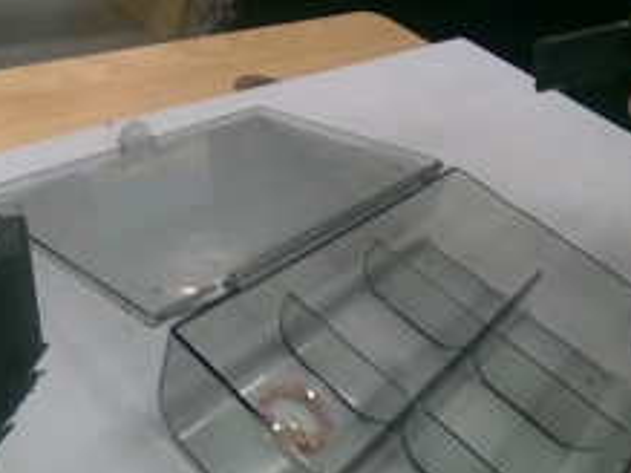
Distance of the surface at (485, 223) from the lens? Tell me briefly. From the lens, the surface at (485, 223) is about 310 mm away.
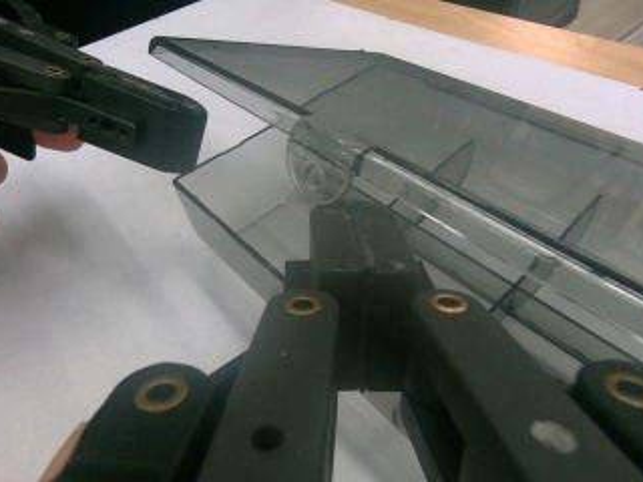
Distance of the surface at (457, 59) from the lens? Tell me briefly. From the lens, the surface at (457, 59) is about 320 mm away.
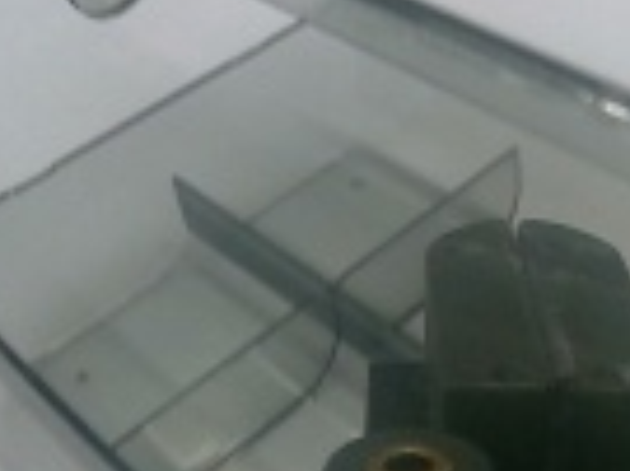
Distance of the surface at (240, 431) from the lens? Tell me briefly. From the lens, the surface at (240, 431) is about 224 mm away.
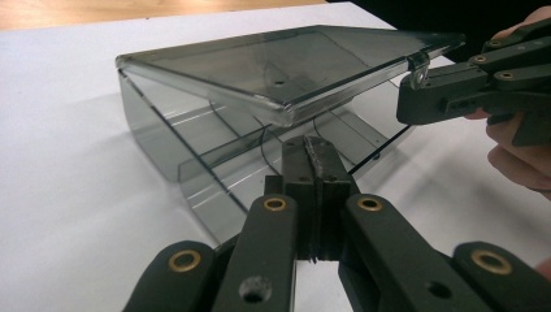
Distance of the surface at (538, 173) from the lens? Tell me briefly. From the lens, the surface at (538, 173) is about 185 mm away.
